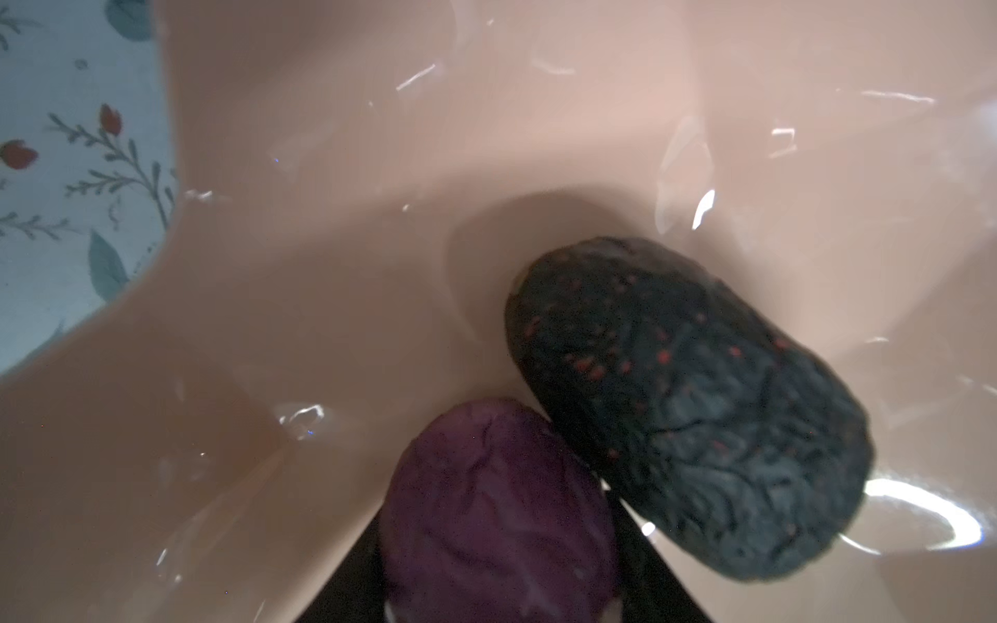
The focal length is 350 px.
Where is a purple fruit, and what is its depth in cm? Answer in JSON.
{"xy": [496, 522], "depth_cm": 6.3}
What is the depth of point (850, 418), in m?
0.066
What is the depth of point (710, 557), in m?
0.071
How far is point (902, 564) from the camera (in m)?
0.106
